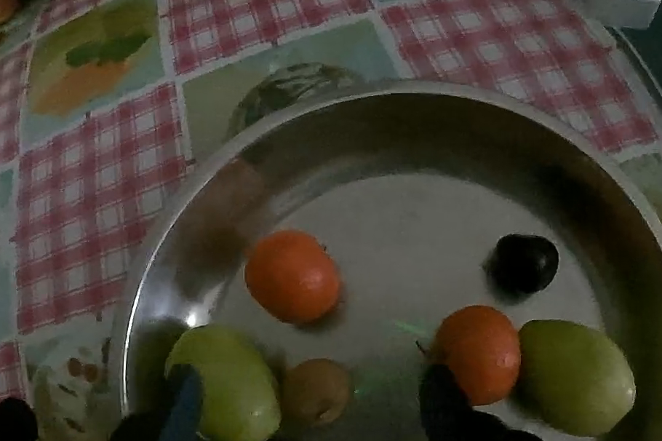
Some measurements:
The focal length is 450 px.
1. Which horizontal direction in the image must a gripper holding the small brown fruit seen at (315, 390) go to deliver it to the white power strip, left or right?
right
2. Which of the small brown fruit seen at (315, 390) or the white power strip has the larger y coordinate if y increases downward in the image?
the small brown fruit
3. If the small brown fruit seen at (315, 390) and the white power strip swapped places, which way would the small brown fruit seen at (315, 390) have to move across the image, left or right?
right
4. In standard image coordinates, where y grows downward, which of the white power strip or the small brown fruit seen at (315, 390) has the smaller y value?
the white power strip
